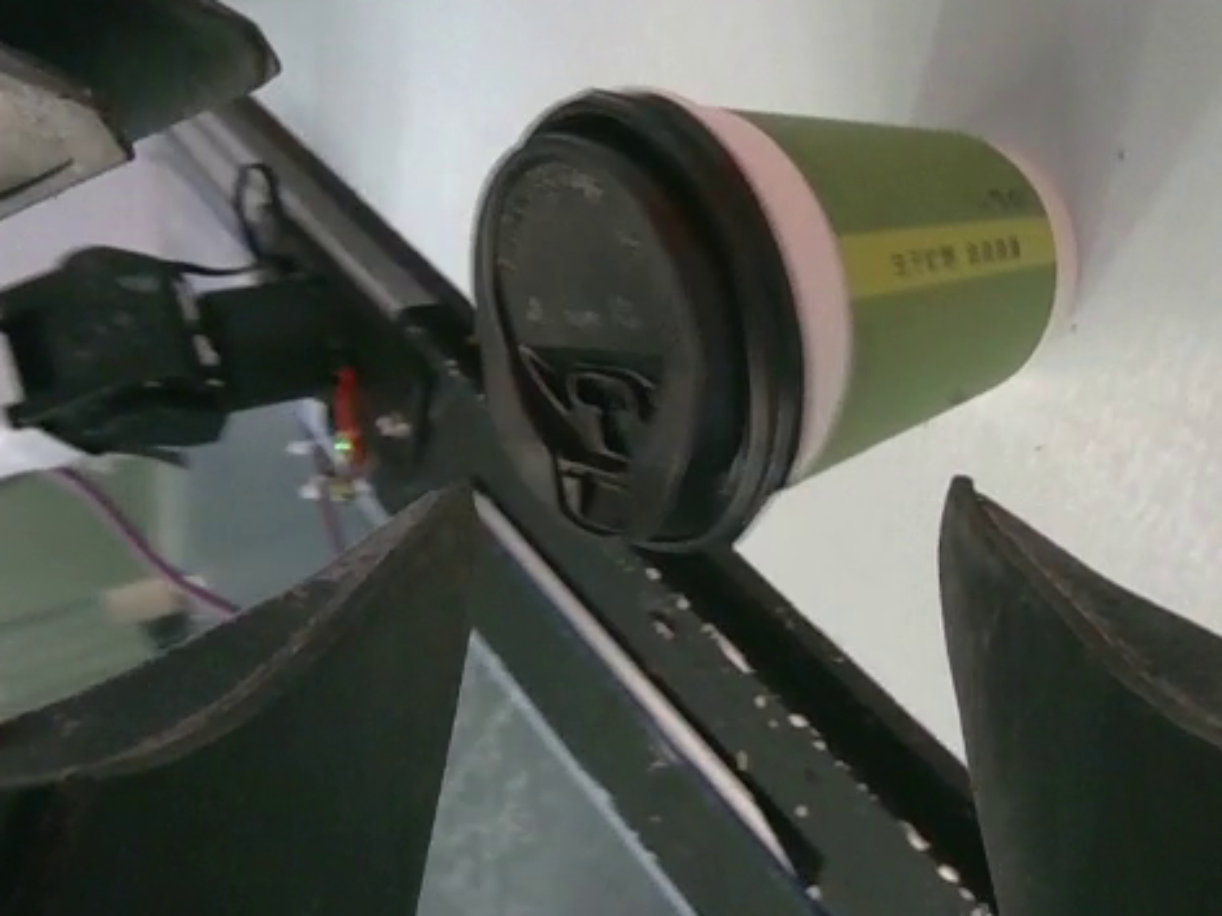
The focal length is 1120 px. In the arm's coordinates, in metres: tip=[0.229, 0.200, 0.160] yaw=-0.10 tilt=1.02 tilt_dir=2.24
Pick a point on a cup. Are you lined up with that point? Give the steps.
Cup: pixel (766, 278)
Where the gripper would land, going straight down: (1212, 351)
Gap right in the picture ≈ -0.026 m
Gap up in the picture ≈ 0.023 m
Picture right, in the arm's axes = (cos(yaw), sin(yaw)) = (cos(-0.10), sin(-0.10)) = (0.995, -0.100)
Picture up, in the arm's axes = (-sin(yaw), cos(yaw)) = (0.100, 0.995)
Move = gap right × picture right + gap up × picture up = -0.026 × (0.995, -0.100) + 0.023 × (0.100, 0.995) = (-0.024, 0.025) m
New position = tip + move = (0.229, 0.200) + (-0.024, 0.025) = (0.205, 0.225) m
Length of the move = √((-0.024)² + 0.025²) = 0.035 m
Lined up (within 0.02 m)? 0.035 ≥ 0.02, so no
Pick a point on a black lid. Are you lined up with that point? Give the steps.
Black lid: pixel (636, 297)
Where the gripper would land, going straight down: (1212, 351)
Gap right in the picture ≈ -0.046 m
Gap up in the picture ≈ 0.019 m
Picture right, in the arm's axes = (cos(yaw), sin(yaw)) = (cos(-0.10), sin(-0.10)) = (0.995, -0.100)
Picture up, in the arm's axes = (-sin(yaw), cos(yaw)) = (0.100, 0.995)
Move = gap right × picture right + gap up × picture up = -0.046 × (0.995, -0.100) + 0.019 × (0.100, 0.995) = (-0.044, 0.024) m
New position = tip + move = (0.229, 0.200) + (-0.044, 0.024) = (0.185, 0.224) m
Length of the move = √((-0.044)² + 0.024²) = 0.050 m
Lined up (within 0.02 m)? 0.050 ≥ 0.02, so no
